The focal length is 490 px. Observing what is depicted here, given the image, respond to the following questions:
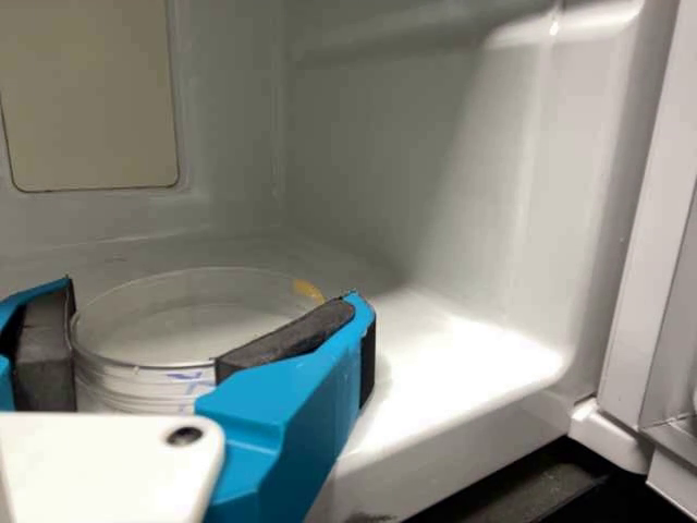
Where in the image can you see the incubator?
(457, 218)

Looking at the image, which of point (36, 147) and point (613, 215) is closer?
point (613, 215)

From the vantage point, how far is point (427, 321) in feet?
0.764

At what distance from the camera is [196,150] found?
36.2 cm

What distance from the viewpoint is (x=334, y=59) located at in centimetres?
31.2

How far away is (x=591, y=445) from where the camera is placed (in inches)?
7.96

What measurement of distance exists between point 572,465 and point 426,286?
103 mm

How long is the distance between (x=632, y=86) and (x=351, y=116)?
172 mm

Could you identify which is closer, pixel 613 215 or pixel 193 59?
pixel 613 215

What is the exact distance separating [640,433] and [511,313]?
0.206 feet

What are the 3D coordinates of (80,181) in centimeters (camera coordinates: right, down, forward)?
(-17.6, -5.1, 32.8)

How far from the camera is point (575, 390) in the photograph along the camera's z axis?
20.1cm

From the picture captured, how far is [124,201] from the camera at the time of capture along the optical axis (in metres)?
0.345

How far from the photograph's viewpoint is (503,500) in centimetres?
18.9

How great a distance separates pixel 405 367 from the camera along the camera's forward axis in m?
0.193

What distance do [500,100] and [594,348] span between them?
0.345 ft

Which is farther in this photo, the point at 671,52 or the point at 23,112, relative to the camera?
the point at 23,112

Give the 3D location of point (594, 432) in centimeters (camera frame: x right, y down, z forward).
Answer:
(10.1, 7.1, 20.0)
